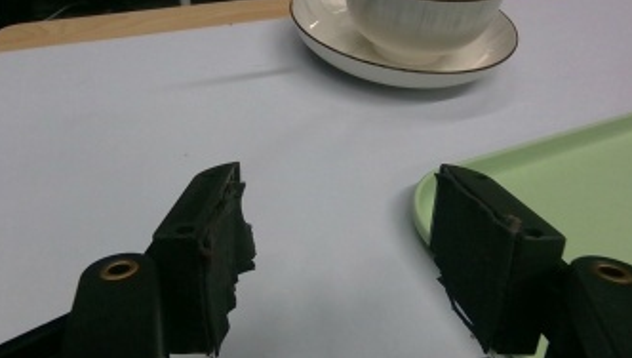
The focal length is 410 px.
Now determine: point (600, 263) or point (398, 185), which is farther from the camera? point (398, 185)
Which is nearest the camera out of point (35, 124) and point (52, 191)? point (52, 191)
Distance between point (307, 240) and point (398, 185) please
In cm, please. about 6.8 centimetres
